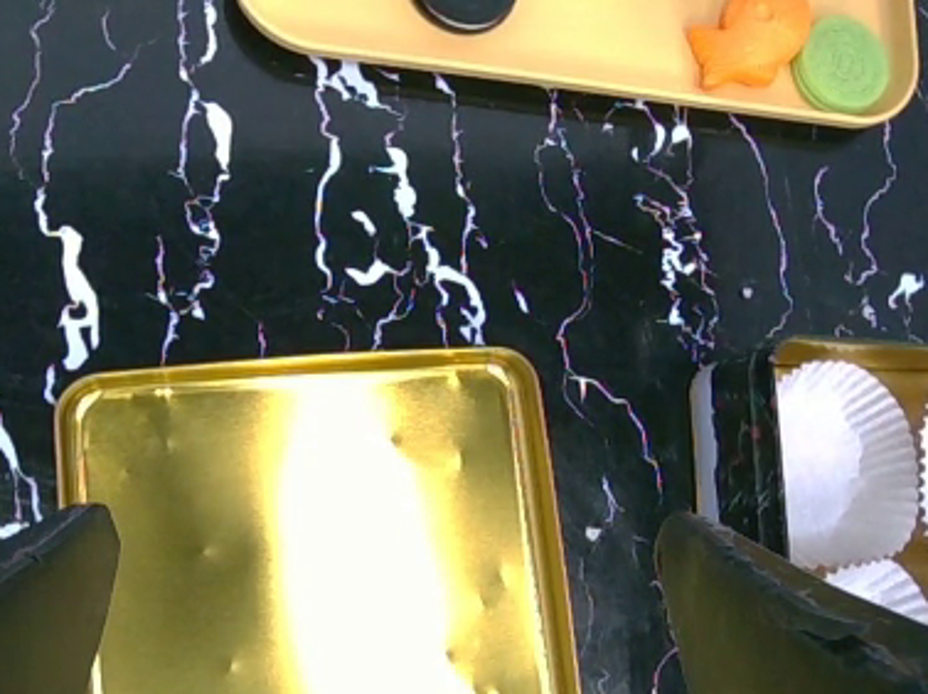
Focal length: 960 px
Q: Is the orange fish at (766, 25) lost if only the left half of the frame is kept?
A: yes
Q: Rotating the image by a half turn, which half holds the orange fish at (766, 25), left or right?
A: left
